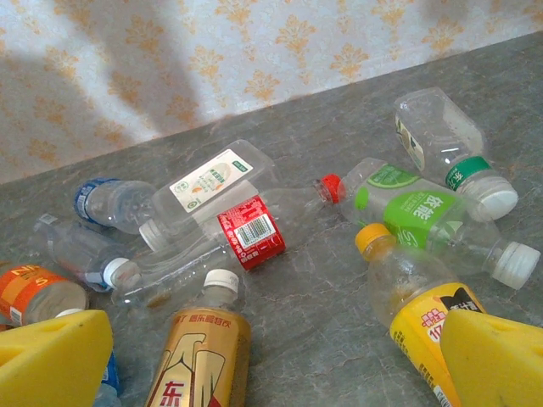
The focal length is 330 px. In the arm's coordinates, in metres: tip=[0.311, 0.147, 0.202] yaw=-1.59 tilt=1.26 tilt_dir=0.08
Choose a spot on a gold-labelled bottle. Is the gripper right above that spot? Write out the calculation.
Gold-labelled bottle: at (197, 360)
Where the gripper would land: below the picture
Offset right in the picture ≈ -0.093 m
Offset up in the picture ≈ 0.041 m
Picture right, in the arm's axes = (cos(yaw), sin(yaw)) = (cos(-1.59), sin(-1.59)) = (-0.019, -1.000)
Picture up, in the arm's axes = (-sin(yaw), cos(yaw)) = (1.000, -0.019)
Move = offset right * picture right + offset up * picture up = -0.093 * (-0.019, -1.000) + 0.041 * (1.000, -0.019) = (0.043, 0.092) m
Target = tip + move = (0.311, 0.147) + (0.043, 0.092) = (0.354, 0.239) m
Length of the move = sqrt(0.043^2 + 0.092^2) = 0.102 m
Lined up (within 0.02 m)? 0.102 >= 0.02, so no
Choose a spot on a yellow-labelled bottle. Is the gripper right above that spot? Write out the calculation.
Yellow-labelled bottle: at (424, 315)
Where the gripper would land: below the picture
Offset right in the picture ≈ 0.058 m
Offset up in the picture ≈ 0.055 m
Picture right, in the arm's axes = (cos(yaw), sin(yaw)) = (cos(-1.59), sin(-1.59)) = (-0.019, -1.000)
Picture up, in the arm's axes = (-sin(yaw), cos(yaw)) = (1.000, -0.019)
Move = offset right * picture right + offset up * picture up = 0.058 * (-0.019, -1.000) + 0.055 * (1.000, -0.019) = (0.054, -0.059) m
Target = tip + move = (0.311, 0.147) + (0.054, -0.059) = (0.365, 0.088) m
Length of the move = sqrt(0.054^2 + (-0.059)^2) = 0.080 m
Lined up (within 0.02 m)? 0.080 >= 0.02, so no
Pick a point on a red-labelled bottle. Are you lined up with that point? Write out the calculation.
Red-labelled bottle: at (250, 238)
Where the gripper would land: below the picture
Offset right in the picture ≈ -0.065 m
Offset up in the picture ≈ 0.150 m
Picture right, in the arm's axes = (cos(yaw), sin(yaw)) = (cos(-1.59), sin(-1.59)) = (-0.019, -1.000)
Picture up, in the arm's axes = (-sin(yaw), cos(yaw)) = (1.000, -0.019)
Move = offset right * picture right + offset up * picture up = -0.065 * (-0.019, -1.000) + 0.150 * (1.000, -0.019) = (0.151, 0.062) m
Target = tip + move = (0.311, 0.147) + (0.151, 0.062) = (0.462, 0.209) m
Length of the move = sqrt(0.151^2 + 0.062^2) = 0.163 m
Lined up (within 0.02 m)? 0.163 >= 0.02, so no
